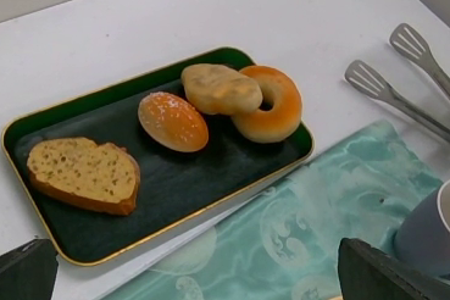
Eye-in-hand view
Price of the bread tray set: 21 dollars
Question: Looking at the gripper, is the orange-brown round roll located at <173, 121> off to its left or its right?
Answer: Left

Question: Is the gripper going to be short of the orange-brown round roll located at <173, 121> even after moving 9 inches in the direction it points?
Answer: Yes

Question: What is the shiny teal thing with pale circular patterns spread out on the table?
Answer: It is a piece of patterned cloth.

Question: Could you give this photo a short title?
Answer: Assorted breads on a green tray

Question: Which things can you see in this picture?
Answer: There is a dark green tray with four bread items, a teal patterned cloth, grey slotted utensils, part of a grey-blue cup and dark gripper fingers at the bottom edge.

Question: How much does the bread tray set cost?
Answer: The bread tray set costs 21 dollars.

